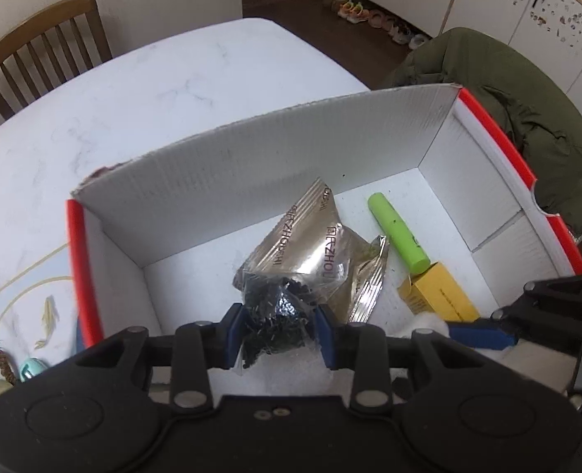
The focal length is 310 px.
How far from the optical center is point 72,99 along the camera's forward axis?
0.31m

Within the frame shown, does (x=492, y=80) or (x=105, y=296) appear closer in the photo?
(x=105, y=296)

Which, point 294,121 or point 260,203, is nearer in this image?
point 294,121

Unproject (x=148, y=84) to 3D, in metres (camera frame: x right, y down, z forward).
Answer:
(-0.175, -0.188, 0.318)

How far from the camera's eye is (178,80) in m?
0.32

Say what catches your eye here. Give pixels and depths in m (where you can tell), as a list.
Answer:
- white marble table (165, 93): 0.310 m
- green tube (399, 230): 0.210 m
- yellow carton (442, 292): 0.192 m
- white cardboard box (248, 172): 0.185 m
- wooden chair (44, 22)
- green jacket (516, 122): 0.438 m

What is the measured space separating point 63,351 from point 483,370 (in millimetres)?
274

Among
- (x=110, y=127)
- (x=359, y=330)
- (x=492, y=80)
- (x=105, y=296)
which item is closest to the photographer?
(x=359, y=330)

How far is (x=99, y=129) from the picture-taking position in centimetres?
28.5

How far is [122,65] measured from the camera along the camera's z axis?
0.34 m

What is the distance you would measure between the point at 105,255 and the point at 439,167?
0.26m

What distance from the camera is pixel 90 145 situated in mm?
275

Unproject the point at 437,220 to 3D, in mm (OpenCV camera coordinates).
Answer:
(130, -14, 252)

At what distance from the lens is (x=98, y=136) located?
0.28 m

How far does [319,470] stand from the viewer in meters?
0.04

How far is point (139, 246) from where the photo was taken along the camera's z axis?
19.6 cm

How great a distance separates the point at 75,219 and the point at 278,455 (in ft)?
0.47

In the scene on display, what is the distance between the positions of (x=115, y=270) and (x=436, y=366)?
0.17m
